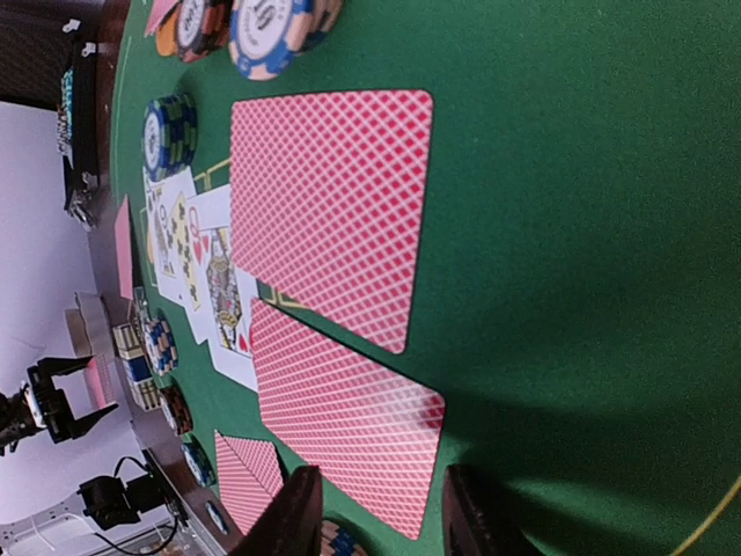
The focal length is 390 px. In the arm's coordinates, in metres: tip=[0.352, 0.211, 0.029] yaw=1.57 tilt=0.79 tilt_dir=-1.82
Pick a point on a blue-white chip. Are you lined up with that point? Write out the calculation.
Blue-white chip: pixel (271, 29)
Spot straight below the gripper: (416, 461)
Offset right in the image ≈ -0.035 m
Offset up in the image ≈ 0.118 m
Image right, in the arm's axes = (cos(yaw), sin(yaw)) = (cos(1.57), sin(1.57)) = (0.001, 1.000)
Image up, in the arm's axes = (-sin(yaw), cos(yaw)) = (-1.000, 0.001)
Move = offset right · image right + offset up · image up = -0.035 · (0.001, 1.000) + 0.118 · (-1.000, 0.001) = (-0.118, -0.035) m
Goal = tip + move = (0.352, 0.211) + (-0.118, -0.035) = (0.234, 0.176) m
Length of the move = √((-0.118)² + (-0.035)²) = 0.123 m
Lined up (within 0.02 m)? 0.123 ≥ 0.02, so no
